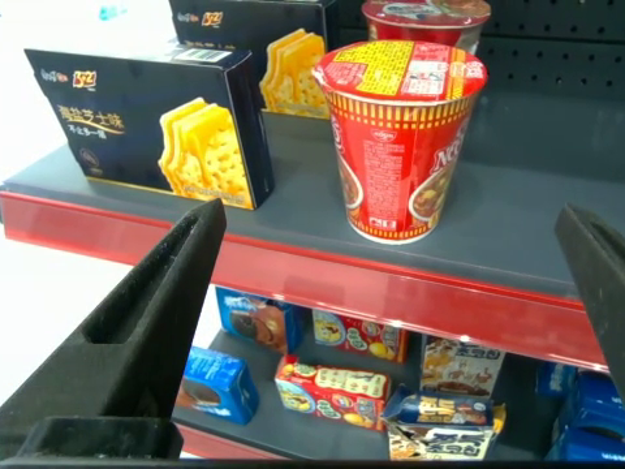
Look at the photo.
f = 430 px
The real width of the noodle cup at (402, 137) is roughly 2.8 inches.
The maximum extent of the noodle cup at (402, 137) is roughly 4.5 inches.
